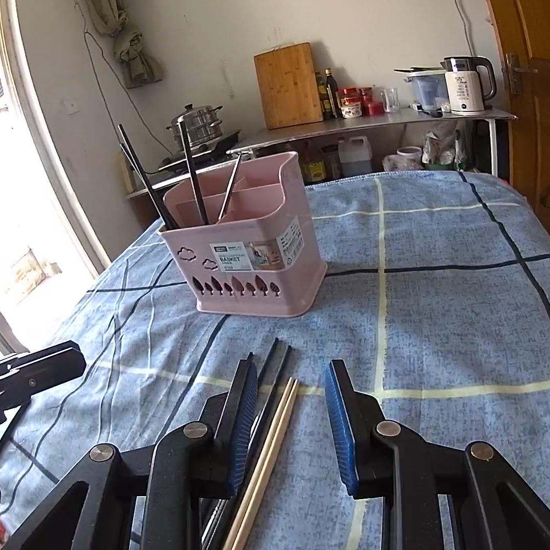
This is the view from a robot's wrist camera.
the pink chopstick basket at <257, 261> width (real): 15.4 cm
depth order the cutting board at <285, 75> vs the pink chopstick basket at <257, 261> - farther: the cutting board
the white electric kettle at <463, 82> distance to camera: 82.0 cm
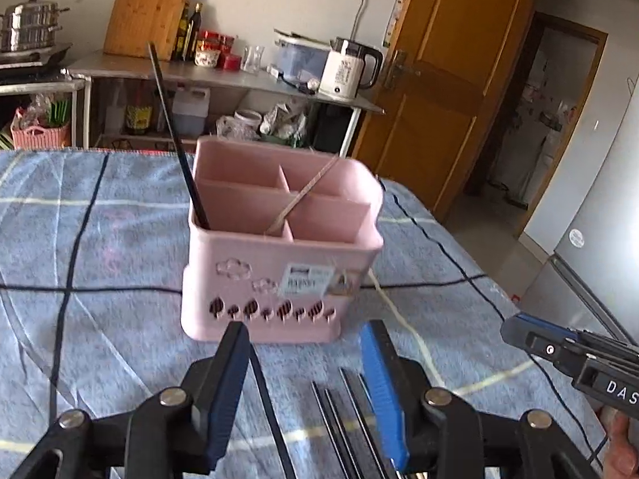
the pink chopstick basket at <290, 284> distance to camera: 26.7 cm
